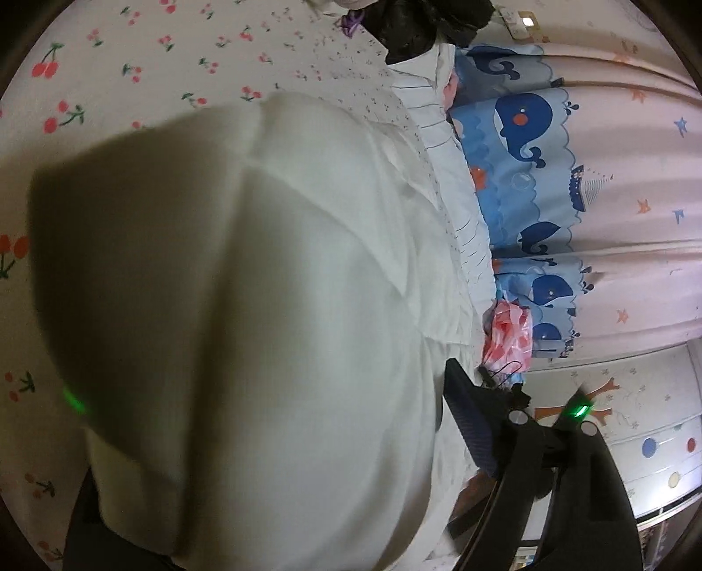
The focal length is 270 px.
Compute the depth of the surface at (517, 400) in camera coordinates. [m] 1.415 meters.
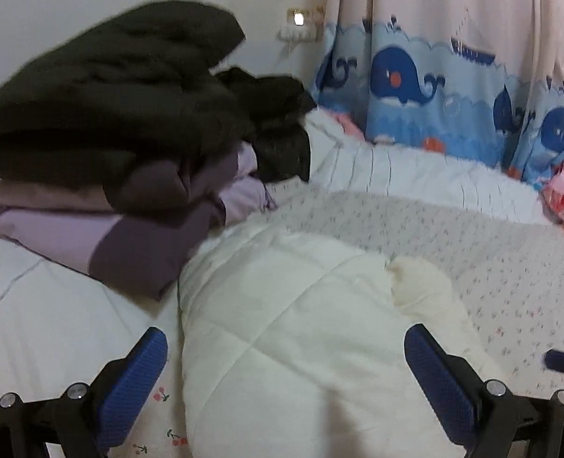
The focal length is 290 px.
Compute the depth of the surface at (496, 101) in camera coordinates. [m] 0.799 meters.
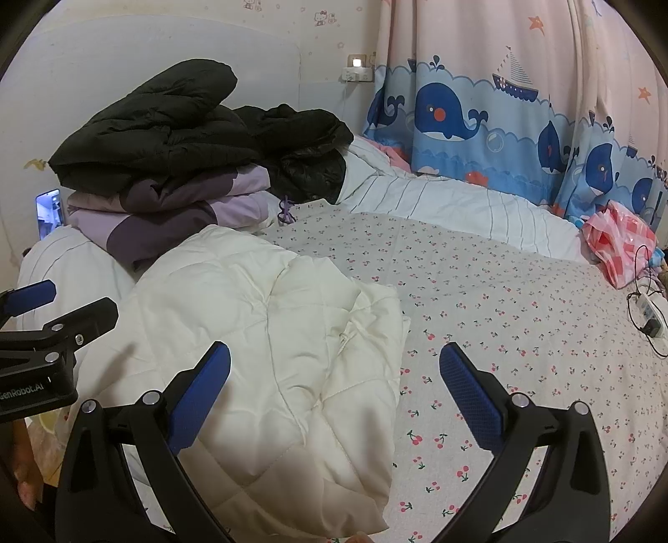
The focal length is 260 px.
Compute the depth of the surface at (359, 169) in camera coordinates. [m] 0.784 meters.
